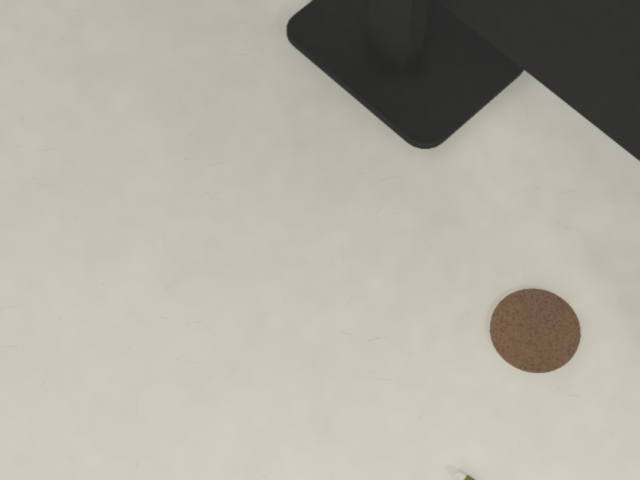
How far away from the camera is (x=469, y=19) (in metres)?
1.27

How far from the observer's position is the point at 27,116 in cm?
136.9

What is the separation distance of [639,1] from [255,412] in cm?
49.9

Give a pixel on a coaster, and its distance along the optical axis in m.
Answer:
[535, 330], 1.255 m

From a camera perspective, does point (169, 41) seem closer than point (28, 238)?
No

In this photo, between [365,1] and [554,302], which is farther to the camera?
[365,1]

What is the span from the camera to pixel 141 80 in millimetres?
1390

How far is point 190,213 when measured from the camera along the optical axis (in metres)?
1.32

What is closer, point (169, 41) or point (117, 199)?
point (117, 199)

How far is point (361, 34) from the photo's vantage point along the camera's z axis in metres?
1.41

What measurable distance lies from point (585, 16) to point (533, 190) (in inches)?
9.78

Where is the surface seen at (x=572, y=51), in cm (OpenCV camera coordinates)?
(22.4, -16.7, 117.3)

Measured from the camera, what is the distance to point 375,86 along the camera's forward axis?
1375mm

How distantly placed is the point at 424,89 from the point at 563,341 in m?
0.31

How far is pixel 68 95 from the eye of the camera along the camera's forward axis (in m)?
1.38

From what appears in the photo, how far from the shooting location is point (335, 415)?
122.0cm

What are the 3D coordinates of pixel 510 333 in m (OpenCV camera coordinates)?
(0.181, 0.089, 1.253)

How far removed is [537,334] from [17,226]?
1.705 feet
